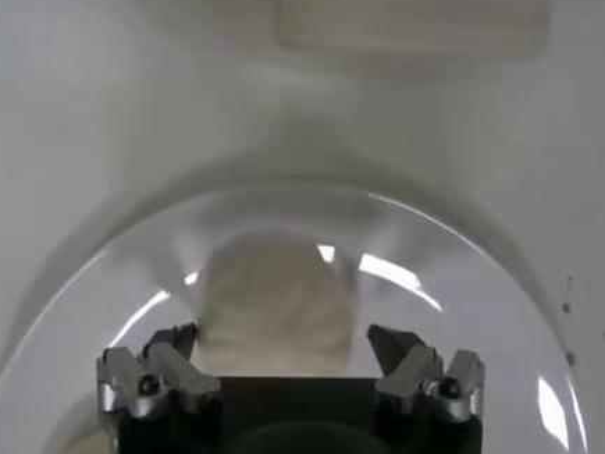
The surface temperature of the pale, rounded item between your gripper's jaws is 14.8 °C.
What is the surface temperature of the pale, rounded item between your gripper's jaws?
Its surface temperature is 14.8 °C.
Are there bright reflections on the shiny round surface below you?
Yes, there are.
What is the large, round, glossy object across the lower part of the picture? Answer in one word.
Plate
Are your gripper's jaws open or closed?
Your gripper's jaws are open.
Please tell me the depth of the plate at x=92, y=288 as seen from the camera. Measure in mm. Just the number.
219
